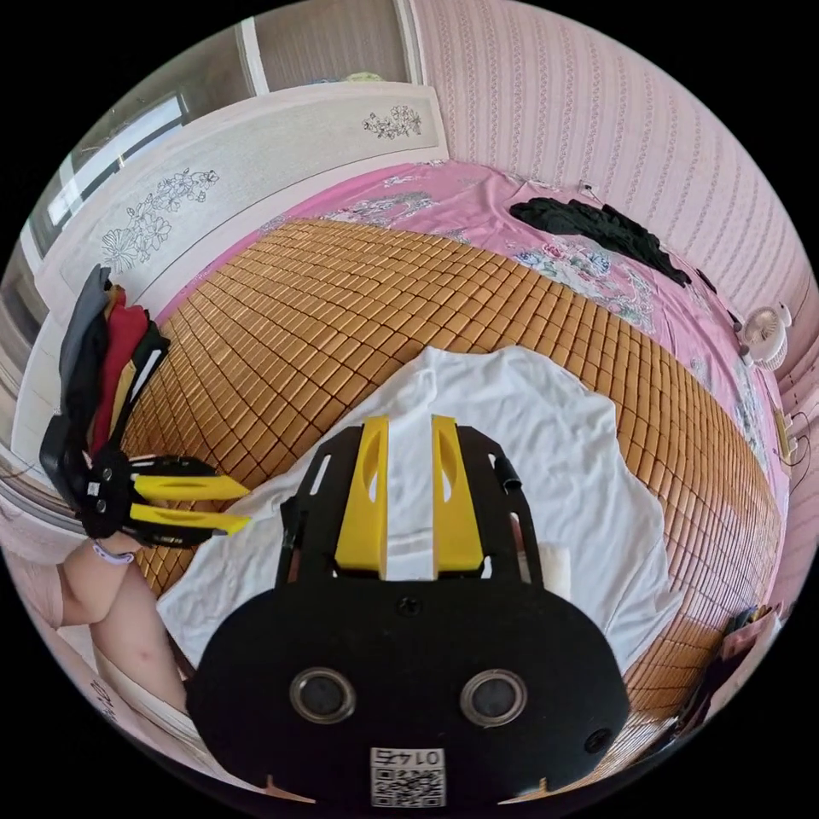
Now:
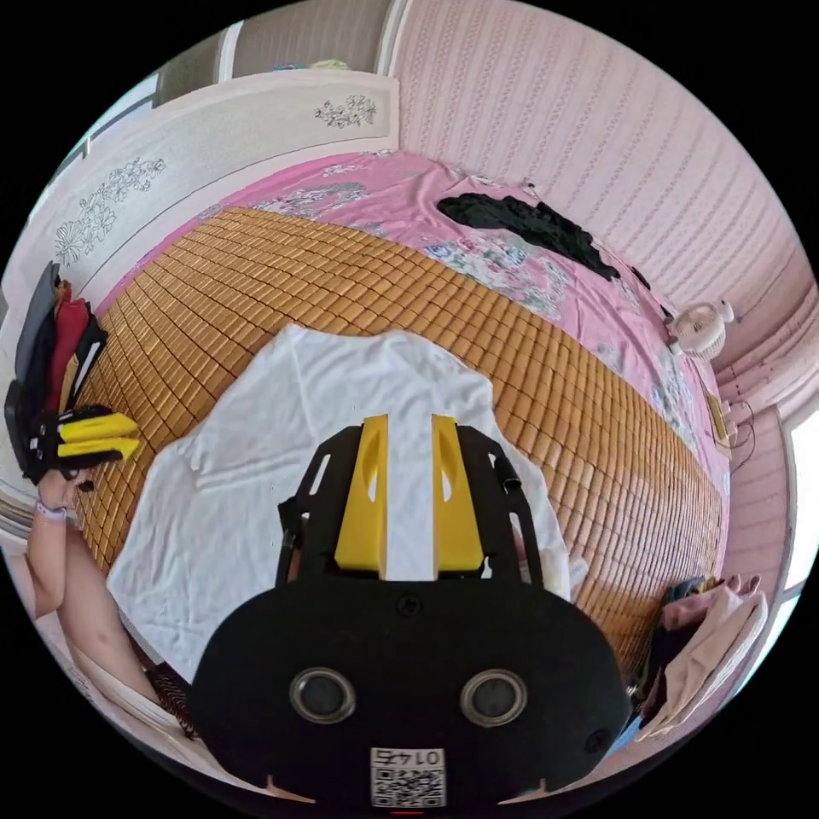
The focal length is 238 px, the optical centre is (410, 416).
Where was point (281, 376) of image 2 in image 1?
[386, 396]
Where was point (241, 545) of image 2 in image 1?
hidden
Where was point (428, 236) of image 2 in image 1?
[513, 243]
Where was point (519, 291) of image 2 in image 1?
[613, 301]
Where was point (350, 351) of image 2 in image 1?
[466, 369]
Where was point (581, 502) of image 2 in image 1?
[684, 535]
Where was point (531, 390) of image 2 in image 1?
[645, 413]
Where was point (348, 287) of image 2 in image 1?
[447, 295]
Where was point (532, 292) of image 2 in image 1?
[625, 302]
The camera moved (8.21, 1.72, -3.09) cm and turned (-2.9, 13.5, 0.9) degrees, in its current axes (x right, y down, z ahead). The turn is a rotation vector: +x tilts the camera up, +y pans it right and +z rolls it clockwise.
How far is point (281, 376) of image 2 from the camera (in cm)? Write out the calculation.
Same point in image 1: (386, 396)
Lens distortion: too large to triangulate
Depth: about 29.0 cm
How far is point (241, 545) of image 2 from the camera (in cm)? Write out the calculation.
Same point in image 1: hidden, so can't triangulate
Depth: about 20.9 cm
